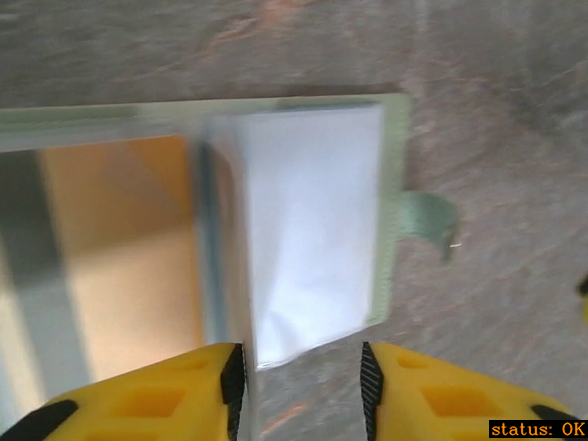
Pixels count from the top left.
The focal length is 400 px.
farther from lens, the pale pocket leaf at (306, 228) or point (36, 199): pale pocket leaf at (306, 228)
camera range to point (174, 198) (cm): 11.9
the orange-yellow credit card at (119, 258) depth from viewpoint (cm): 11.5
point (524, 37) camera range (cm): 18.7
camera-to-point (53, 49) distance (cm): 9.6
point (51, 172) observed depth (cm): 10.2
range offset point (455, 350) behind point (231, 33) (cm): 13.5
